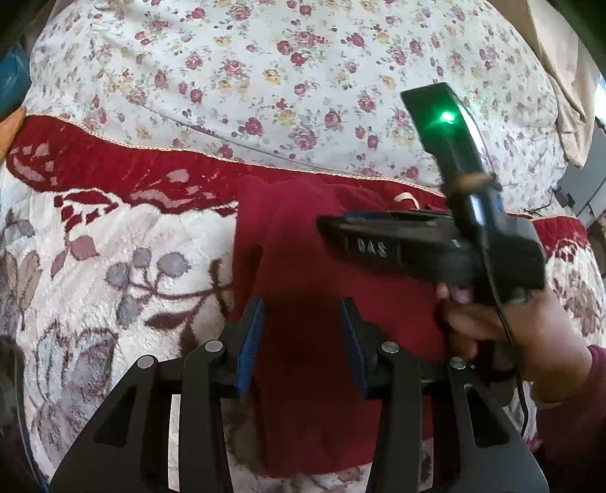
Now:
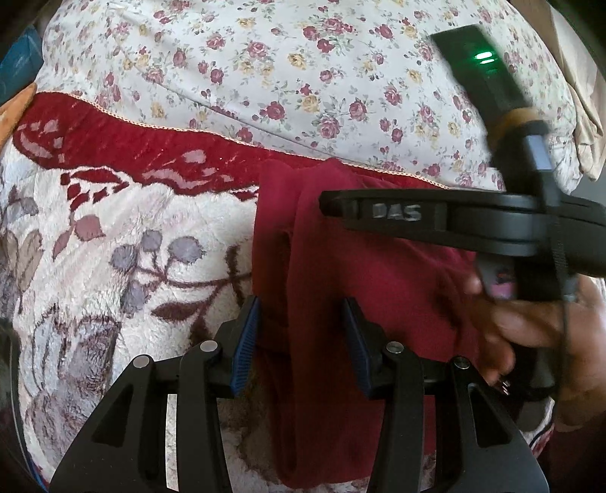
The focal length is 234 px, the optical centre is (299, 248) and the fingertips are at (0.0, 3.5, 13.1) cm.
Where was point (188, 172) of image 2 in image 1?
[173, 192]
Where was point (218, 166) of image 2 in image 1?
[201, 184]
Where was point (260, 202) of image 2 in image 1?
[239, 218]
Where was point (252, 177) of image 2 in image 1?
[233, 193]
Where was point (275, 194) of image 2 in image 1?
[252, 209]
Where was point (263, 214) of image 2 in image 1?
[242, 229]
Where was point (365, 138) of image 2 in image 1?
[341, 148]
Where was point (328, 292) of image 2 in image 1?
[305, 295]
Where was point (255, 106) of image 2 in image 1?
[234, 123]
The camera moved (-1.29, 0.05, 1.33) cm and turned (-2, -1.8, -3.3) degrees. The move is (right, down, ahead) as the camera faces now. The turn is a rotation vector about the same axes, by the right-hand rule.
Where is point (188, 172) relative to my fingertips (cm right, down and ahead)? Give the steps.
In image 1: (173, 192)
Lens distortion: too large to triangulate
Depth by eye ~ 20.9 cm
Right of the camera ~ -11.3 cm
Down from the camera ~ -7.7 cm
From the fingertips = (right, down, depth) - fingertips = (-11.3, -7.7, 20.9) - (0.0, 3.5, 13.1) = (-11.3, -11.2, 7.8) cm
Between the fingers? no
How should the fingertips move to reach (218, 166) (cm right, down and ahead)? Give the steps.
In image 1: (201, 184)
Lens distortion: small
Corrected for the turn = (201, 184) rotated by (2, 1.8, 3.3) degrees = (213, 171)
Disparity in x = 213 - 218 = -5 px, too small to triangulate
Depth by eye ~ 23.5 cm
Right of the camera ~ -9.0 cm
Down from the camera ~ -9.0 cm
From the fingertips = (right, down, depth) - fingertips = (-9.0, -9.0, 23.5) - (0.0, 3.5, 13.1) = (-9.0, -12.5, 10.4) cm
Between the fingers? no
